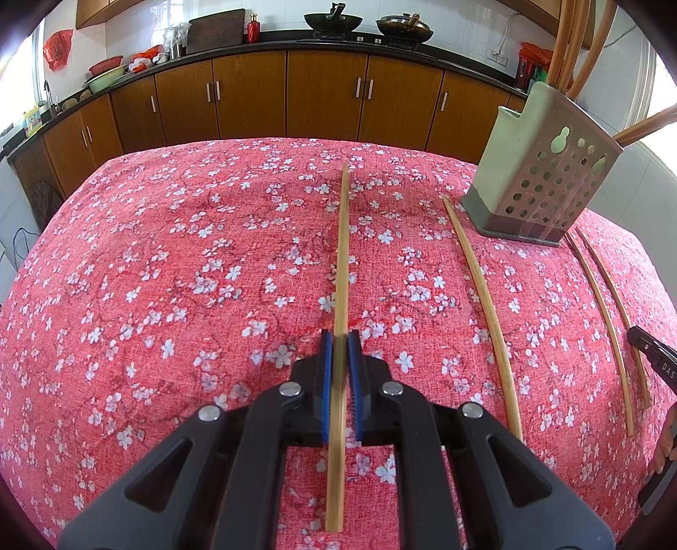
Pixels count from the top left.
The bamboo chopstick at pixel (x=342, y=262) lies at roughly 159 mm from the camera.
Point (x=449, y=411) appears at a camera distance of 72 mm.
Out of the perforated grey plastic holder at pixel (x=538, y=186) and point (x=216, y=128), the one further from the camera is point (x=216, y=128).
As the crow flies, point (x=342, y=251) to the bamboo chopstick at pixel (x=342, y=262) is 10 mm.
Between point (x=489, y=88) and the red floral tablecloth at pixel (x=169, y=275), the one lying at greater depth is point (x=489, y=88).
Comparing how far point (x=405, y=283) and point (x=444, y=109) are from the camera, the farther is point (x=444, y=109).
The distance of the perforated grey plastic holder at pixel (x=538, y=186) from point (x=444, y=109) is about 1275 mm.
